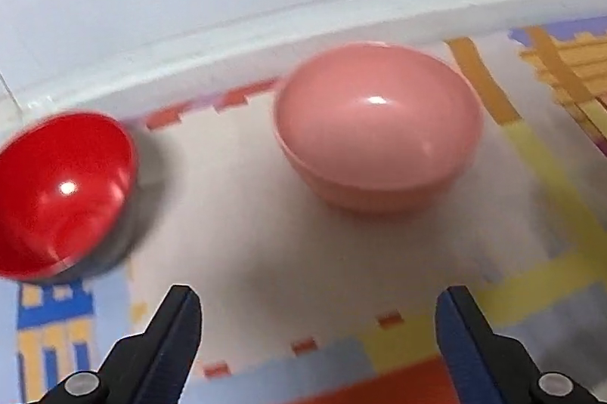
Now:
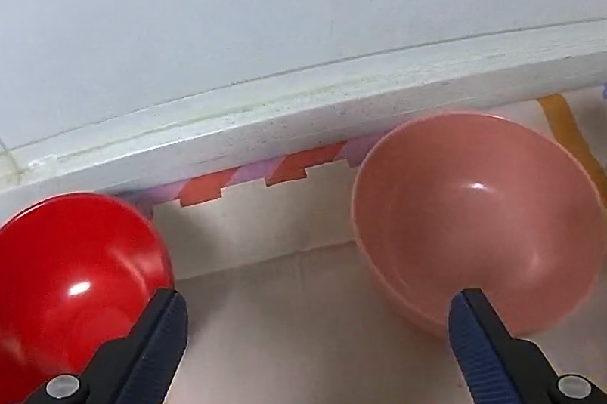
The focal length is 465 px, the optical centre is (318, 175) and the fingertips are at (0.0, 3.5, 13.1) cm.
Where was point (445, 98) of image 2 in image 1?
[359, 40]
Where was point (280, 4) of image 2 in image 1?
out of view
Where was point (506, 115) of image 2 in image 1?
[402, 45]
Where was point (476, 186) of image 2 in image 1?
[377, 99]
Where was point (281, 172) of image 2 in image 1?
[227, 101]
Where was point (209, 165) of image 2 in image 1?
[170, 98]
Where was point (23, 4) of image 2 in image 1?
out of view
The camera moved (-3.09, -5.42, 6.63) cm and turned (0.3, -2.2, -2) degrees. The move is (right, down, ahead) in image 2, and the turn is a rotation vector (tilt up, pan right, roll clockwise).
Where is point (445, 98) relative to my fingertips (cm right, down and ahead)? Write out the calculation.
Same point in image 1: (359, 40)
Lens distortion: small
With the camera's turn undone = (359, 40) rotated by (-0.3, 2.2, 2) degrees = (382, 44)
Shift in x = 382 - 445 = -63 px
Pixels from centre = 382 - 318 = 64 px
Depth = (focal length × move right - pixels from centre × move ahead) / shift = (465 × (-3.09) - 64 × 6.63) / (-63) = (-1436.85 - 424.32) / (-63) = -1861.17 / (-63) = 29.5 cm
Right of the camera ≈ 8.4 cm
Down from the camera ≈ -5.1 cm
Offset = (right, down, depth) - fingertips = (8.4, -5.1, 29.5) - (0.0, 3.5, 13.1) = (8.4, -8.6, 16.4) cm
Between the fingers? no
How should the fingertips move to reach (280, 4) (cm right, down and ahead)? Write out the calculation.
Same point in image 1: out of view, so can't triangulate
Depth ≈ 23.2 cm
Right of the camera ≈ -2.0 cm
Down from the camera ≈ -9.0 cm
Offset = (right, down, depth) - fingertips = (-2.0, -9.0, 23.2) - (0.0, 3.5, 13.1) = (-2.0, -12.5, 10.1) cm
Between the fingers? no
